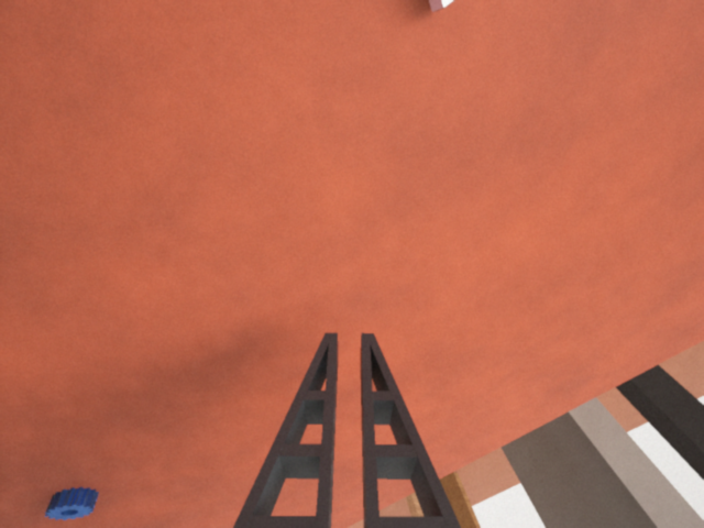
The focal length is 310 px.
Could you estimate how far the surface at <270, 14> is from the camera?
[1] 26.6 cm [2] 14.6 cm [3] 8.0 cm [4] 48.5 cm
[3]
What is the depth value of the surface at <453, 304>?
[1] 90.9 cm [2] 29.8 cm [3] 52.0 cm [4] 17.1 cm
[4]
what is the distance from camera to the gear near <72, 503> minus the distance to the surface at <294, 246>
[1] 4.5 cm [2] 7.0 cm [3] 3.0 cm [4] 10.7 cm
[2]
